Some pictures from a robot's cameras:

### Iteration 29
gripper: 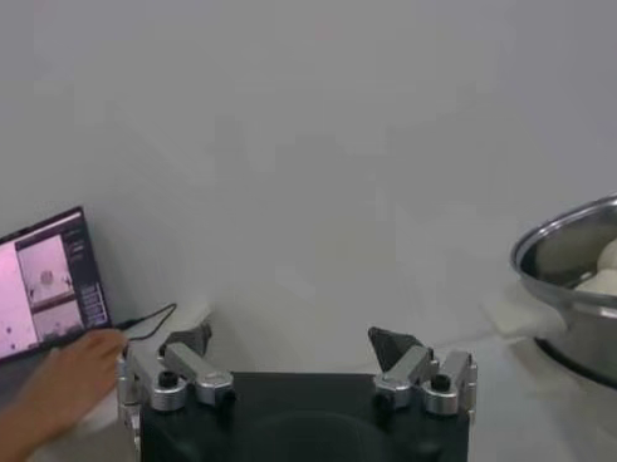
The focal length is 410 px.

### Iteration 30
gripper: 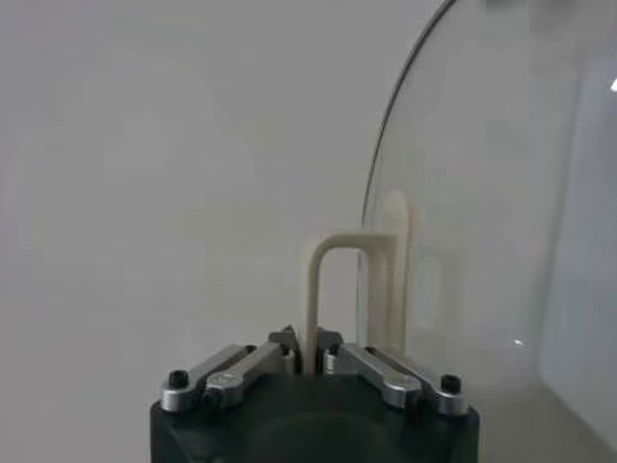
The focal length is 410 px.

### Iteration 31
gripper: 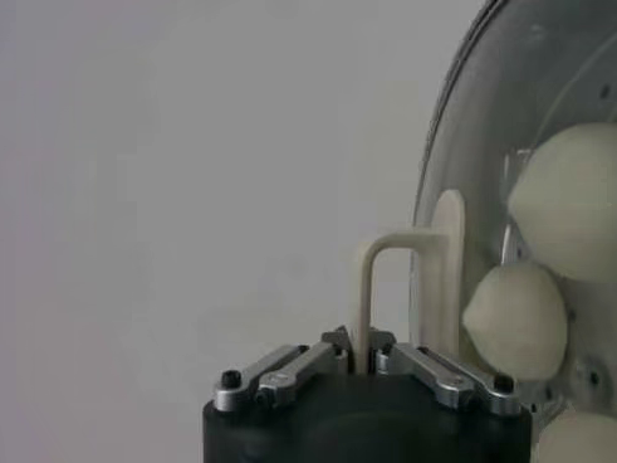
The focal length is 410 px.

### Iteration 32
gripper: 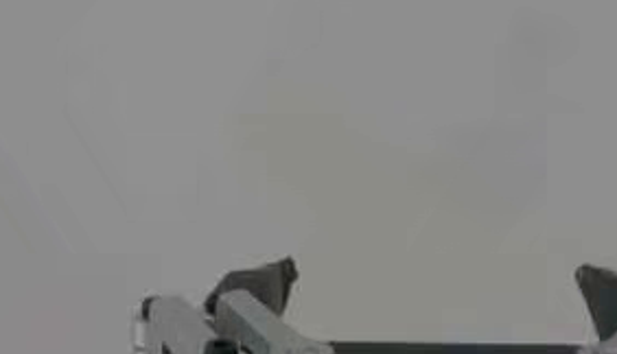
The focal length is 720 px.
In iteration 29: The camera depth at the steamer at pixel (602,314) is 296 mm.
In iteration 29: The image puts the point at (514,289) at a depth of 394 mm.
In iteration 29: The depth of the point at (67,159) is 766 mm.
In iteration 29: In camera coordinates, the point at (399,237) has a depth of 702 mm.
